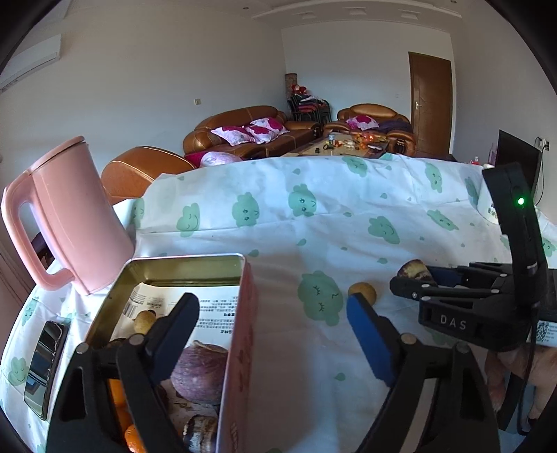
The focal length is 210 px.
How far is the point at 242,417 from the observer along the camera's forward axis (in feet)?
0.350

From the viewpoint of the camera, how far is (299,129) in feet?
10.119

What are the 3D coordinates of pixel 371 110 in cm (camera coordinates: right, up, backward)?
(175.3, 227.4, -298.7)

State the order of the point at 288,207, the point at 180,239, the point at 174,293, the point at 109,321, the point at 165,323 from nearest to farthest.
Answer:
the point at 165,323
the point at 109,321
the point at 174,293
the point at 180,239
the point at 288,207

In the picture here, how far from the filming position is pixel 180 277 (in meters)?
0.224

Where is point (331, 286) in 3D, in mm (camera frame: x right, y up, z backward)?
(60, -49, -208)

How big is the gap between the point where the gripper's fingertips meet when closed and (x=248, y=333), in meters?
0.052

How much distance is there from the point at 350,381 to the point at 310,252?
0.511ft

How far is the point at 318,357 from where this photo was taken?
15.1cm

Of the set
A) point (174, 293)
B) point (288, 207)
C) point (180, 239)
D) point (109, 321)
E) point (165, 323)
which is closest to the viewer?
point (165, 323)

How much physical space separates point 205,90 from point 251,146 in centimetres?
125.8

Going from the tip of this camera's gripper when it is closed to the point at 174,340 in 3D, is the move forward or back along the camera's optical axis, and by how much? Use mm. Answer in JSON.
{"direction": "back", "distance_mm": 52}

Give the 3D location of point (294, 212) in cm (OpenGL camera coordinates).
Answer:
(3.4, 4.1, -32.9)

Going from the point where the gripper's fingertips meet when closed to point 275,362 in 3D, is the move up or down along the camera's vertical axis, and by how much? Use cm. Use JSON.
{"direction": "down", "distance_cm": 6.7}

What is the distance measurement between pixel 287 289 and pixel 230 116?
9.678 ft

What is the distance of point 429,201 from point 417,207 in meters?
0.051

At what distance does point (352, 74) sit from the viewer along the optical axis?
2983 mm

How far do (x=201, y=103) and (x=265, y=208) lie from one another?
2.822 metres

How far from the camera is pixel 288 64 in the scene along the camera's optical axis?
3421mm

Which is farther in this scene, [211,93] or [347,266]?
[211,93]

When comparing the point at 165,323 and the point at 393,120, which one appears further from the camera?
the point at 393,120

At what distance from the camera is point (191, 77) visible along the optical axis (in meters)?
2.033

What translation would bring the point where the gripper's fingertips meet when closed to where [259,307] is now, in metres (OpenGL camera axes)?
(-0.013, -0.033, -0.069)

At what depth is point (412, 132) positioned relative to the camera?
2.756 metres

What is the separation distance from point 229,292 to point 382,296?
0.158 meters

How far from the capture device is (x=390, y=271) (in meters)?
0.210

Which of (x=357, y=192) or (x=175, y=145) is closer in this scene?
(x=357, y=192)
